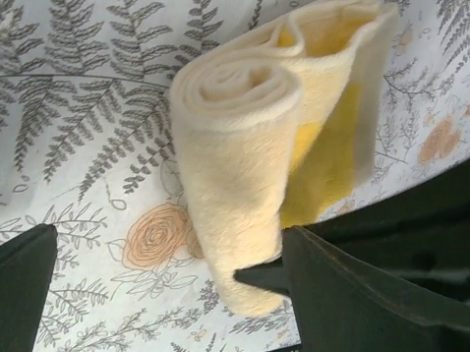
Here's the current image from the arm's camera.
Need the left-right offset of the pale yellow towel located at x=259, y=88 wrt the fingertips. Tell me briefly.
About 3.0 cm to the right.

Would the hand remain short of the pale yellow towel located at x=259, y=88 following a 8 cm forward move along its axis? Reply YES or NO.
NO

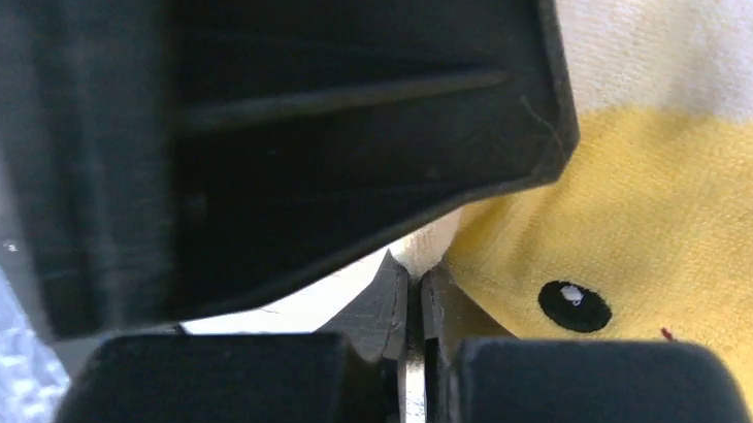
Need the left-right offset of the cloth located at x=681, y=242 wrt the fingertips. Tell me briefly.
About 6.9 cm to the right.

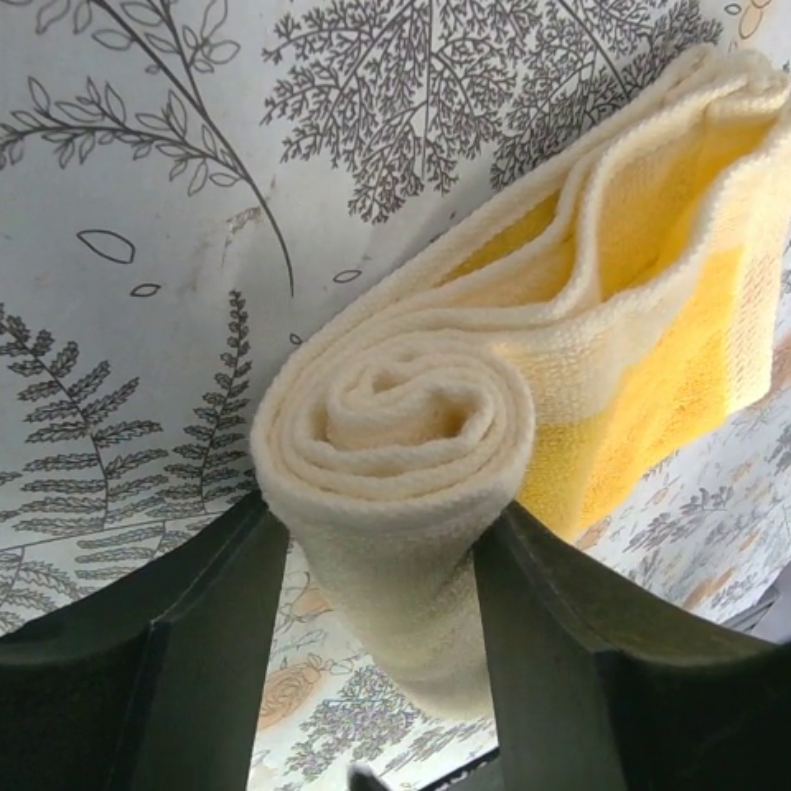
Need the left-right offset of the cloth located at x=557, y=346 wrt the fingertips. Tell me briefly.
About 3.5 cm to the right.

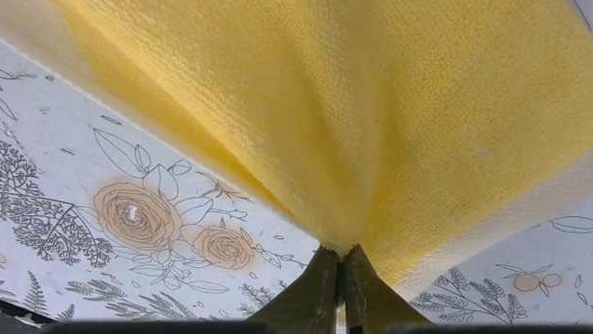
Need the left-right offset of the cloth located at x=395, y=94 wrt the fingertips. Tell me briefly.
About 1.8 cm to the right.

